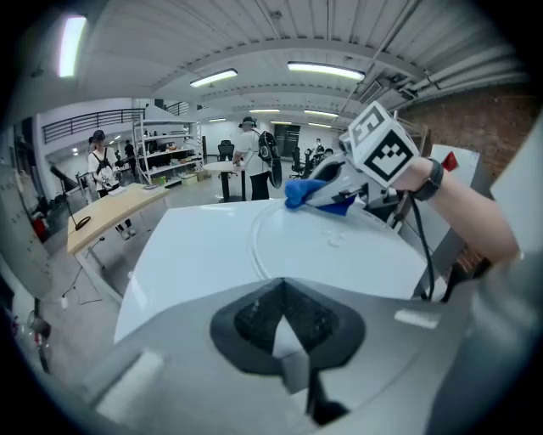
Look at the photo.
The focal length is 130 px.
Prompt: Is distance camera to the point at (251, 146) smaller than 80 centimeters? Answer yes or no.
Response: no

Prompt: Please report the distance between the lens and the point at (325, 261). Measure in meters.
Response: Somewhere near 0.151 meters.

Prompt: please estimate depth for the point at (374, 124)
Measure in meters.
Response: Roughly 0.113 meters from the viewpoint.

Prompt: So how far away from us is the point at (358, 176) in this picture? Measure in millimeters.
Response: About 165 millimeters.

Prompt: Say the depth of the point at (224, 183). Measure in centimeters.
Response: Close to 206.3 centimeters.

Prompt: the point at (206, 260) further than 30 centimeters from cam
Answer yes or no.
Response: no

